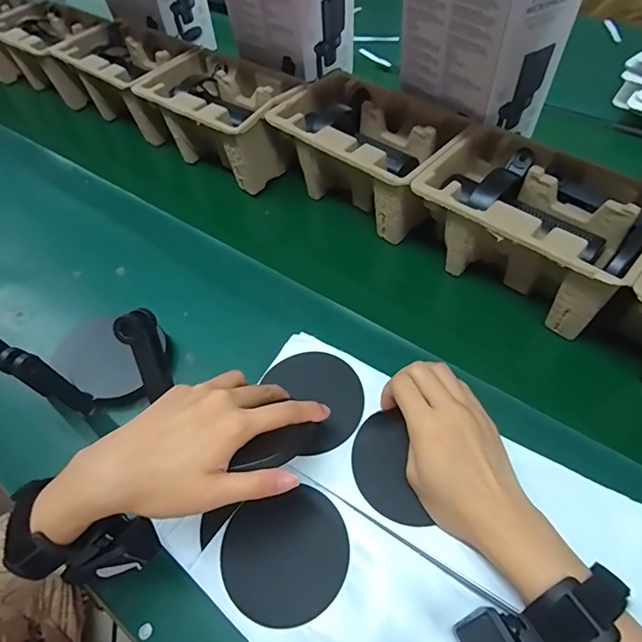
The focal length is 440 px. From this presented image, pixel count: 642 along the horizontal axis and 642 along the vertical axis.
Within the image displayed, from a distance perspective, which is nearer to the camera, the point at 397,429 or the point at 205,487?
the point at 205,487

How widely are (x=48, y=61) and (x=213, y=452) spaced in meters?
0.803

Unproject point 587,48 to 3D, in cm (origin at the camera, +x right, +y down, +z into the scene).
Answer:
(47.9, -48.8, 78.9)

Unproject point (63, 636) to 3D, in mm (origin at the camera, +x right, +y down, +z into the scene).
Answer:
(-487, 597, 832)

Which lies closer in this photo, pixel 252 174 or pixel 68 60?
pixel 252 174

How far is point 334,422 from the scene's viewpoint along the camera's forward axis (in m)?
0.369

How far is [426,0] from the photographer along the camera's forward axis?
1.684ft

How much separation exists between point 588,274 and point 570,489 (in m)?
0.178

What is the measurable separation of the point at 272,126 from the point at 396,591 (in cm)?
52.3

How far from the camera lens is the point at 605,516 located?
311 mm

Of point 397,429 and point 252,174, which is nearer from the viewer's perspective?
point 397,429

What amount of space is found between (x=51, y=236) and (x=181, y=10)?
52.6cm

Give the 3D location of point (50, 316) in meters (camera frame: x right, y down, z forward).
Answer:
(-0.327, -0.005, 0.533)

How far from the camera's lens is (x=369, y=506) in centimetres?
34.0

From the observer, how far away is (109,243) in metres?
0.593

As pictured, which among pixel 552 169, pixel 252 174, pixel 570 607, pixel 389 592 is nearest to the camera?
pixel 570 607

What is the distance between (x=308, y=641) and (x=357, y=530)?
0.077 m

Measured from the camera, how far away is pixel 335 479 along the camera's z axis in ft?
1.157

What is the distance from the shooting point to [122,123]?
799 mm

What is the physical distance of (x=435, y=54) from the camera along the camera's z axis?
0.543 metres

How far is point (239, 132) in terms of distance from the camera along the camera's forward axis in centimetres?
54.5

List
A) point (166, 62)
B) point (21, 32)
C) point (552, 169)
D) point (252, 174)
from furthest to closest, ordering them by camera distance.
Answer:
point (21, 32), point (166, 62), point (252, 174), point (552, 169)

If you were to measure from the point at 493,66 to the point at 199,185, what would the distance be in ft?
1.529
